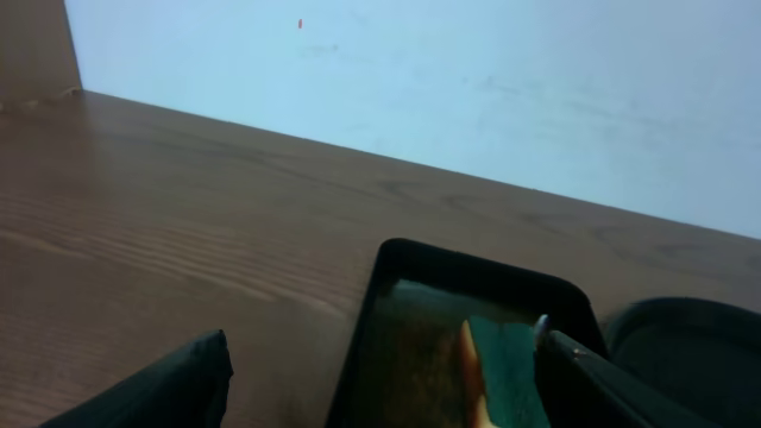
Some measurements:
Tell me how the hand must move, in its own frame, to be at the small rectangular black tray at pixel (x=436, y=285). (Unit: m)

0.050 m to the right, then 0.145 m down, then 0.223 m forward

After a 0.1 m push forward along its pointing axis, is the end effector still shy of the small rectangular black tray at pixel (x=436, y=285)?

yes

